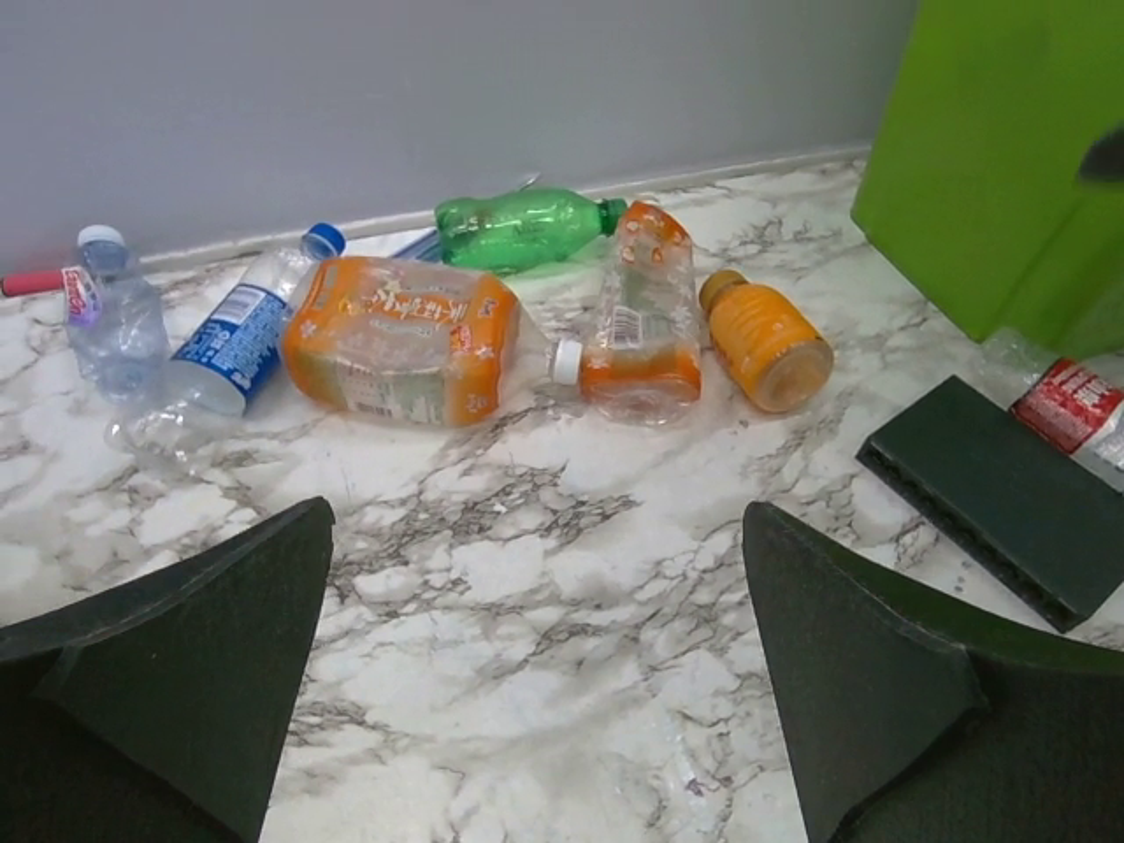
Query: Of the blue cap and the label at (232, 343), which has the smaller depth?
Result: The label
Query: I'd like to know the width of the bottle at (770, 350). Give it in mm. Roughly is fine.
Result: 61 millimetres
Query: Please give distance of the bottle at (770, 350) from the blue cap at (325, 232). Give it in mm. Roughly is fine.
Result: 353 millimetres
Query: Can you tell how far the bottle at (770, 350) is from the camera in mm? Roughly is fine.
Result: 459 millimetres
